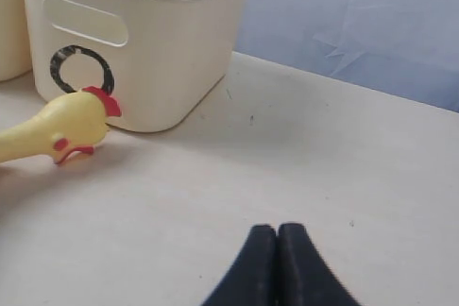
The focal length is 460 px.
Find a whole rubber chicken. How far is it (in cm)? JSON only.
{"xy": [69, 125], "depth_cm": 37.8}
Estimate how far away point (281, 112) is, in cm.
55.5
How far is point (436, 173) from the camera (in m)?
0.51
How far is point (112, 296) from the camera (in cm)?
30.0
